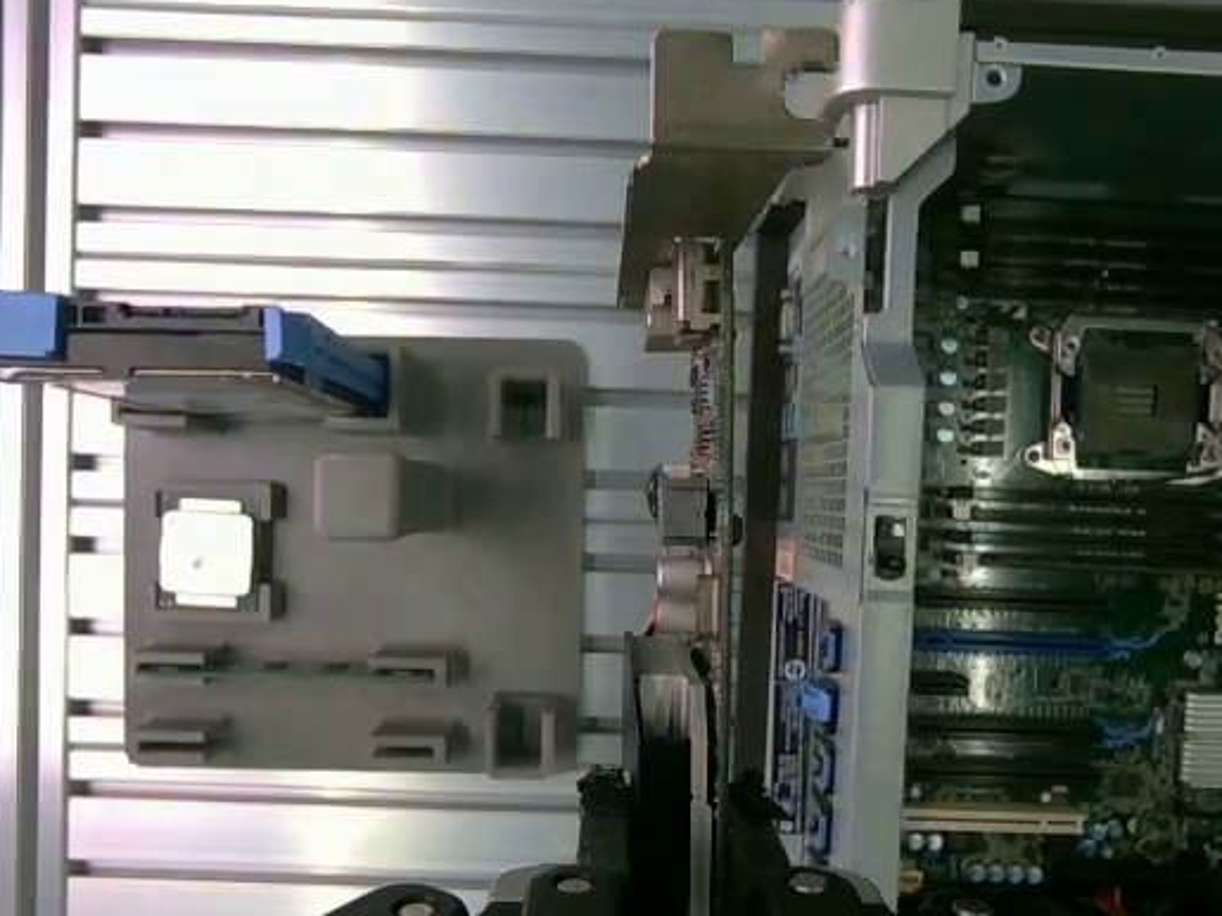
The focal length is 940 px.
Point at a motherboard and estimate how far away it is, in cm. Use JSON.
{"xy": [1152, 682], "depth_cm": 43.7}
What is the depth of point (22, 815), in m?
0.453
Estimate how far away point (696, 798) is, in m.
0.140
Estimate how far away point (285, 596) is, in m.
0.444
